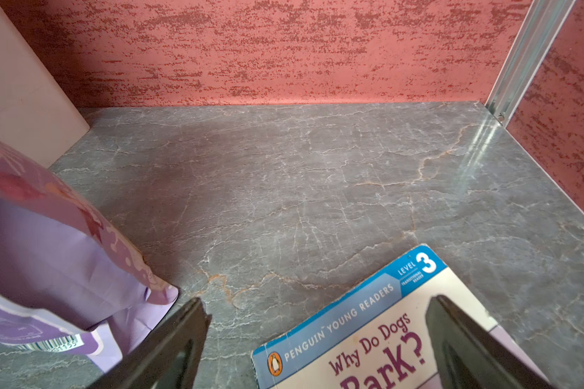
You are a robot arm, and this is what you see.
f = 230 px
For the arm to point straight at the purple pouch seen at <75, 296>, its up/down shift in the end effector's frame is 3.0cm down.
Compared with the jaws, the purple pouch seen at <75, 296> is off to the left.
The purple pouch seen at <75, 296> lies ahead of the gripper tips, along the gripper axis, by 2.8cm.
